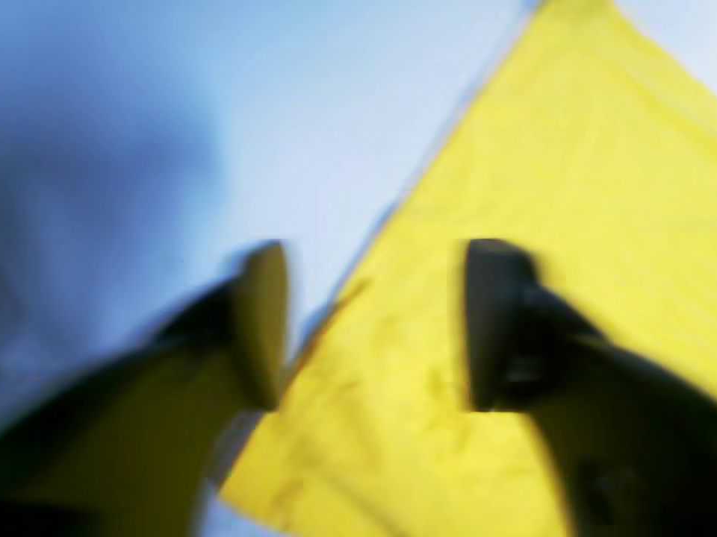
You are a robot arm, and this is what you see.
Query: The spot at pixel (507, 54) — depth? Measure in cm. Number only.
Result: 28.6
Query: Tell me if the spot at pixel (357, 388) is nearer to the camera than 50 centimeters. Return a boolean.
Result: true
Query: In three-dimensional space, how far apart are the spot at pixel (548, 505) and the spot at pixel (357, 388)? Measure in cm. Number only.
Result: 13.3
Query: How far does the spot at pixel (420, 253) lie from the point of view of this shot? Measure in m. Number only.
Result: 0.250
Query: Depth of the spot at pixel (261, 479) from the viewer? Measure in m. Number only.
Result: 0.218
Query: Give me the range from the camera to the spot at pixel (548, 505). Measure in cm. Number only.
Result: 23.0
